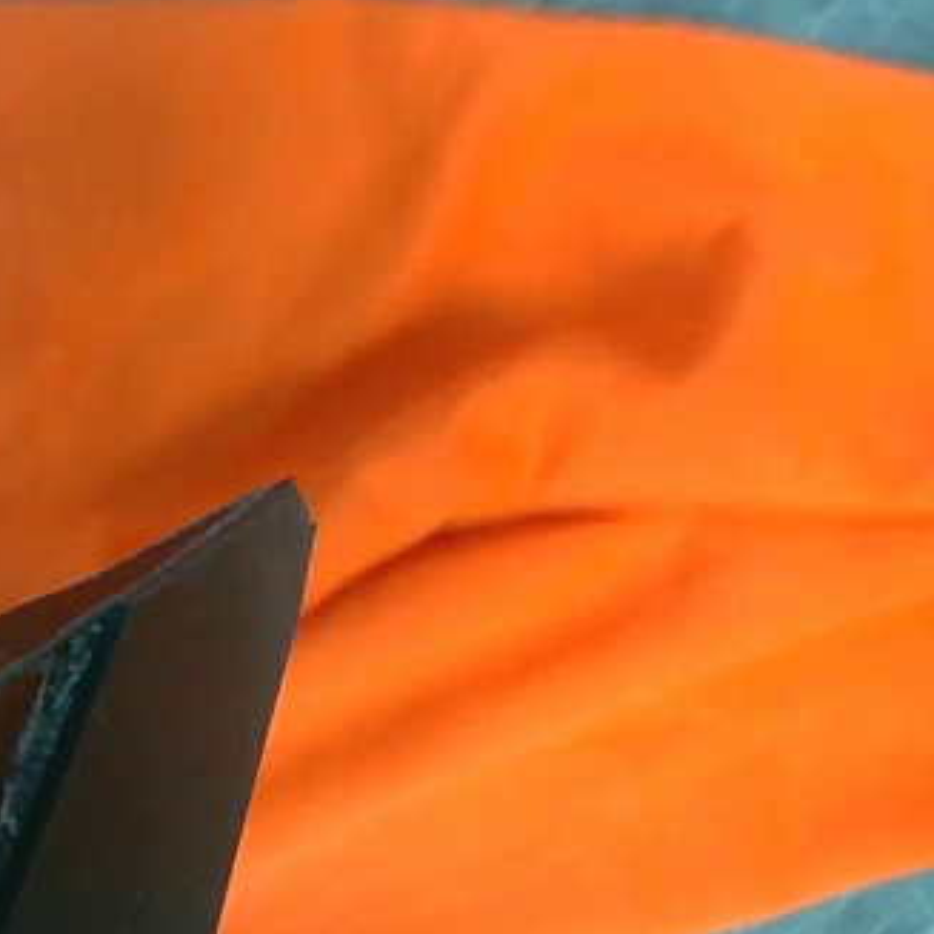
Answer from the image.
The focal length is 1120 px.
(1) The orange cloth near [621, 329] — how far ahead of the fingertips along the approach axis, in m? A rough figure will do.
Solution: 0.07
